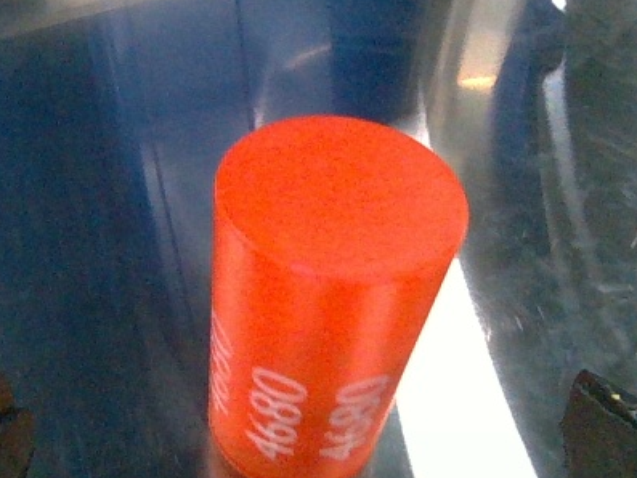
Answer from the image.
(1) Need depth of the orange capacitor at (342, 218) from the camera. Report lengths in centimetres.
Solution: About 11.4 cm.
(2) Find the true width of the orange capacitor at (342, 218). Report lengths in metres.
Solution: About 0.042 m.
